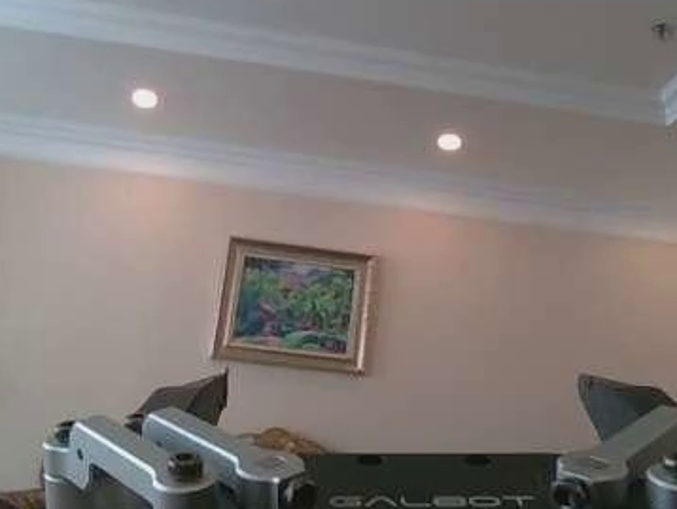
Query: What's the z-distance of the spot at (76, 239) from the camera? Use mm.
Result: 3850
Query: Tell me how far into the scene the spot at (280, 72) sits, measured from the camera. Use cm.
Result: 325
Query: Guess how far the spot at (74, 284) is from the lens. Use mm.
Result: 3785
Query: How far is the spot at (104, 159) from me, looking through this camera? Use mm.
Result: 3983
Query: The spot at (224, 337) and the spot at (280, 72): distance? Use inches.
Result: 54
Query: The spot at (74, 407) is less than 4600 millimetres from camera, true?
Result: Yes
